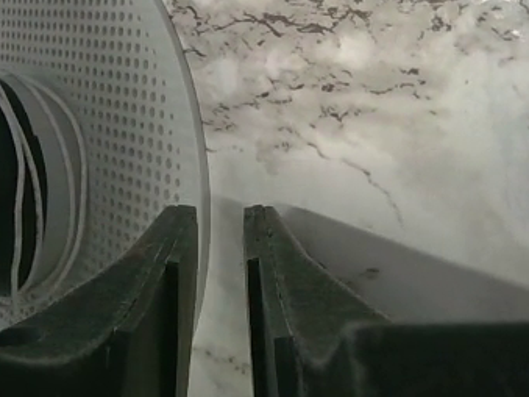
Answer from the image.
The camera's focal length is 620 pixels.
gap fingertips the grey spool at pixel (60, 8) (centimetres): 10.6
